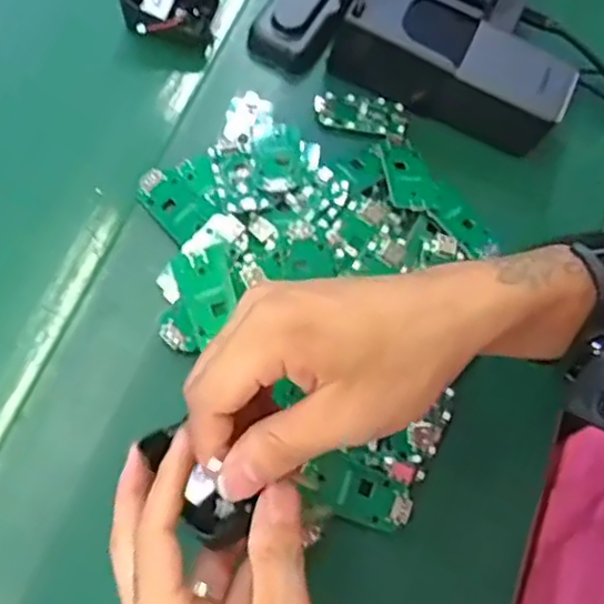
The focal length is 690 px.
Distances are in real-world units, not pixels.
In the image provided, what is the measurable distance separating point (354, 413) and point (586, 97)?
14.31 inches

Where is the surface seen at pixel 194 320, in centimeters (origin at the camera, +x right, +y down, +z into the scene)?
(-6.5, 1.0, 40.8)

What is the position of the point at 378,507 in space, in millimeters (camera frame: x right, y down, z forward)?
(41, 115, 403)

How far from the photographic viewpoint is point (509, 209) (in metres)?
0.486

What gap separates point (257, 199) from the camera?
0.431 metres

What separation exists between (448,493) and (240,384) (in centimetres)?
20.2

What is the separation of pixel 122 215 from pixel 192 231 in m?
0.052

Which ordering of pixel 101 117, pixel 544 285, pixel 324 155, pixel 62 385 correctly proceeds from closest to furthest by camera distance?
1. pixel 544 285
2. pixel 62 385
3. pixel 324 155
4. pixel 101 117

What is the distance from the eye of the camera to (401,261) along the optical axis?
43.1cm

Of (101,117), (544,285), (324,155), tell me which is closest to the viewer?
(544,285)

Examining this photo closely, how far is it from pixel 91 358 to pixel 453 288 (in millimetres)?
227

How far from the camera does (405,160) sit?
0.473m

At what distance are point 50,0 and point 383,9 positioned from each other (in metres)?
0.298

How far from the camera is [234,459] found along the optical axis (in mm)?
274

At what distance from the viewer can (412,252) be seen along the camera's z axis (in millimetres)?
439

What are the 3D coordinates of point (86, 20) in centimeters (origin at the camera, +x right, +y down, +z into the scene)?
(-18.8, -24.6, 57.0)

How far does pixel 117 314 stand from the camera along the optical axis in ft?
1.371

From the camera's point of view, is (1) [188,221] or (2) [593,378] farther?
(1) [188,221]

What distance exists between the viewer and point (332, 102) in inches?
18.96

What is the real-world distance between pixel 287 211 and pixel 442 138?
13.3 cm

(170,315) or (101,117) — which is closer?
(170,315)

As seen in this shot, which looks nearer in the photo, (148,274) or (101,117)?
(148,274)

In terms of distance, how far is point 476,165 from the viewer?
488 millimetres
